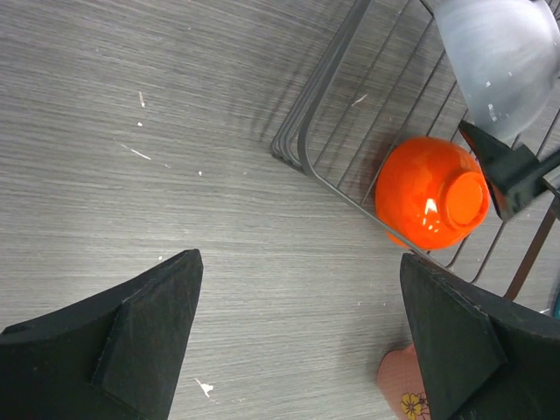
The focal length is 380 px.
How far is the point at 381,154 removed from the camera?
1.213 feet

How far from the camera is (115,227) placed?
0.939 feet

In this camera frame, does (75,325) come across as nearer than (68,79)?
Yes

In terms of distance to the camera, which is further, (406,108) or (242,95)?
(406,108)

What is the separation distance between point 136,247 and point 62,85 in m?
0.122

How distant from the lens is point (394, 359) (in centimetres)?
40.3

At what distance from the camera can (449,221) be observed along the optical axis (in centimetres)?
30.9

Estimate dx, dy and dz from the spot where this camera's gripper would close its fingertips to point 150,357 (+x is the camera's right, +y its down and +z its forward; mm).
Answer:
(-42, 21, -46)

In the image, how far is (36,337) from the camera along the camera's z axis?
0.065 meters

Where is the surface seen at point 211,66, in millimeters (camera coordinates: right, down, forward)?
(-52, -110, 293)

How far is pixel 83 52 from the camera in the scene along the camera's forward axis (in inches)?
10.24

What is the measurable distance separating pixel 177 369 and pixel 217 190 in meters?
0.200

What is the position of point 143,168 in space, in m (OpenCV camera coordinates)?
(-0.101, -0.031, 0.287)

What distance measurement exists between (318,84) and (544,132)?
339 mm

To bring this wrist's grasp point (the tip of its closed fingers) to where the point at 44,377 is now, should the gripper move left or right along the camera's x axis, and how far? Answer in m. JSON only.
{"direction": "left", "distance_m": 0.045}

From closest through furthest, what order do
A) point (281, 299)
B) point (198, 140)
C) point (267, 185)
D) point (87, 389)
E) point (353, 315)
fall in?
point (87, 389) < point (198, 140) < point (267, 185) < point (281, 299) < point (353, 315)

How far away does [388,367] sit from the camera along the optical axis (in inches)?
15.82

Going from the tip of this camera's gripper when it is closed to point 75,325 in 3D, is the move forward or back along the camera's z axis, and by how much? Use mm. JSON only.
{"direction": "back", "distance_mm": 72}

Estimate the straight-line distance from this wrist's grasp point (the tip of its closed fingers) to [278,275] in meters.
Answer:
0.202

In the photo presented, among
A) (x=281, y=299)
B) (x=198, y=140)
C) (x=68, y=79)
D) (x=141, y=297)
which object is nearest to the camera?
(x=141, y=297)

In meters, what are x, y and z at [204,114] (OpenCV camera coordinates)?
(-0.058, -0.074, 0.297)

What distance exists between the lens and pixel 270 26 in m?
0.306

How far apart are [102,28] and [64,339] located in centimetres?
25.6

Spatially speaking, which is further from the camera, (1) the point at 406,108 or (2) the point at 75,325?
(1) the point at 406,108

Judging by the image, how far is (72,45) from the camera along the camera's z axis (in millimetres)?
257

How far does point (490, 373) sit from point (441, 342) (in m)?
0.027

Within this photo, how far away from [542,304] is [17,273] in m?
0.629
